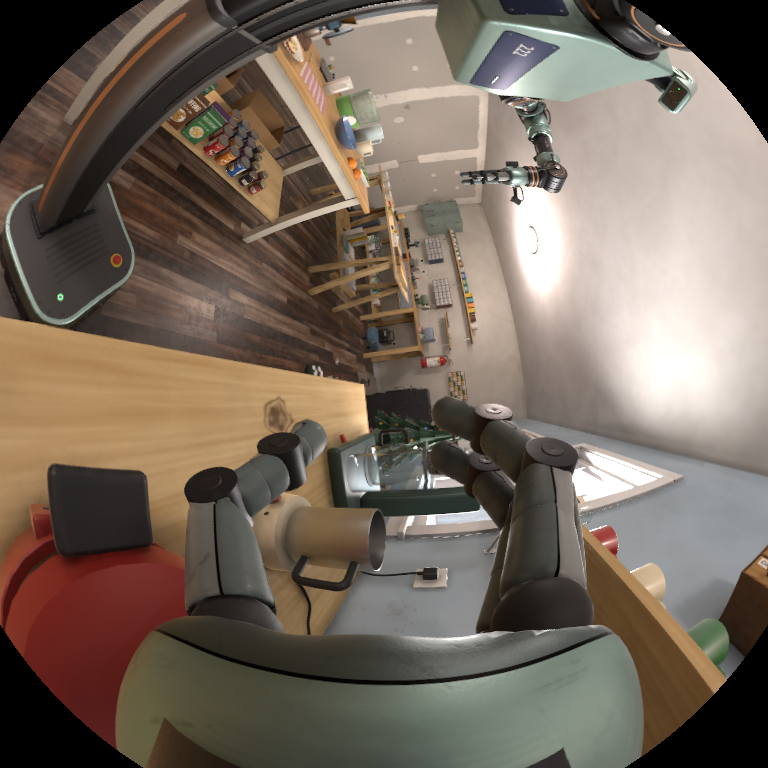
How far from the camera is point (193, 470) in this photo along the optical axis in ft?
0.788

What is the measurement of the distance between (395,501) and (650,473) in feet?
3.916

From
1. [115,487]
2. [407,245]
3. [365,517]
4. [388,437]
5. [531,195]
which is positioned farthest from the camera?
[407,245]

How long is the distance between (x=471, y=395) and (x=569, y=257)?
2.674 metres

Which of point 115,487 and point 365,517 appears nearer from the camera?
point 115,487

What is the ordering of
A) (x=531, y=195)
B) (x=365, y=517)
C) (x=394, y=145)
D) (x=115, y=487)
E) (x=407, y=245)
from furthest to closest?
1. (x=407, y=245)
2. (x=394, y=145)
3. (x=531, y=195)
4. (x=365, y=517)
5. (x=115, y=487)

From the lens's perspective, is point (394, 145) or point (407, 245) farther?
point (407, 245)

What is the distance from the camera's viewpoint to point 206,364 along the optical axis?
28.3 centimetres

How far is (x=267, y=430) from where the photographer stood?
1.281ft

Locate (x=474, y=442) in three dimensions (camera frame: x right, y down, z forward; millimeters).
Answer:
(36, 23, 102)

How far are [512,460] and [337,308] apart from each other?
10.144 feet

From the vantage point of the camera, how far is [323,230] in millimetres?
2907

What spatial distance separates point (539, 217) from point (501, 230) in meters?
1.577

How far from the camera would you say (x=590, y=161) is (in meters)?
1.005

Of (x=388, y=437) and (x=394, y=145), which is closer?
(x=388, y=437)

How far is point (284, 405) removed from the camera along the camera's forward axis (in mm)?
447

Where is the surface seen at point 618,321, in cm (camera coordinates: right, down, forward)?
(158.3, -42.2, 133.2)

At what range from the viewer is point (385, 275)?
4578 mm

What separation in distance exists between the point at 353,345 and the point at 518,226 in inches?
107.57

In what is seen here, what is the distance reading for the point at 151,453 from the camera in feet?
0.626

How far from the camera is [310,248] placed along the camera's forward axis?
8.310 feet

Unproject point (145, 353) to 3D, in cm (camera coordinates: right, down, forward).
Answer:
(-23.5, -3.0, 19.6)

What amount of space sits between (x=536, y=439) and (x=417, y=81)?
12.951 ft
